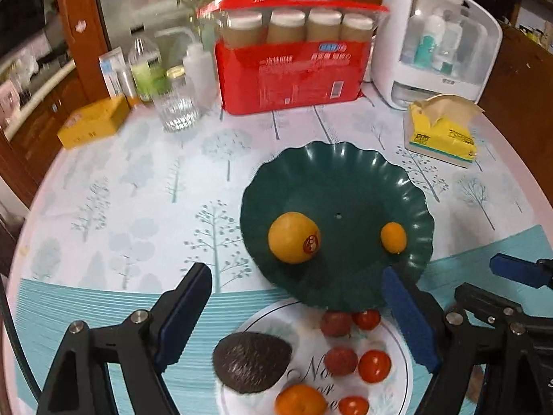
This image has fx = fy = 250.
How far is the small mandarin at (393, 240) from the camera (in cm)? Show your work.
True span ≈ 3.8 cm
Endpoints: (392, 221), (394, 254)
Span in pixels = √((394 − 392)² + (254 − 221)²) = 33 px
Depth = focal length × true span ÷ span in pixels = 250 × 3.8 ÷ 33 = 28.8 cm
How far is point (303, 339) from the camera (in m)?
0.226
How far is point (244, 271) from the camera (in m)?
0.269
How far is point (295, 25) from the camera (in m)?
0.320
